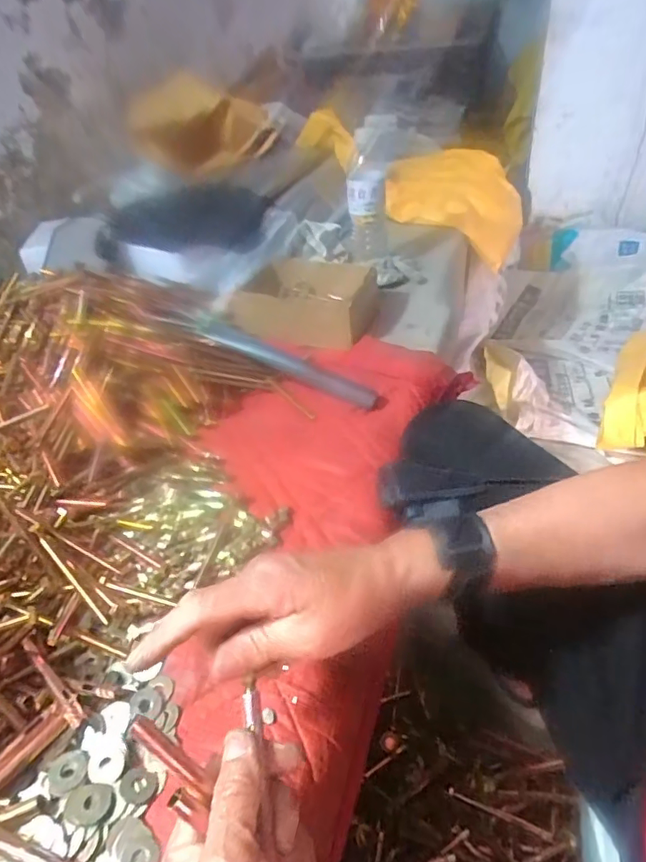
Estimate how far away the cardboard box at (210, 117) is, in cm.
117.5
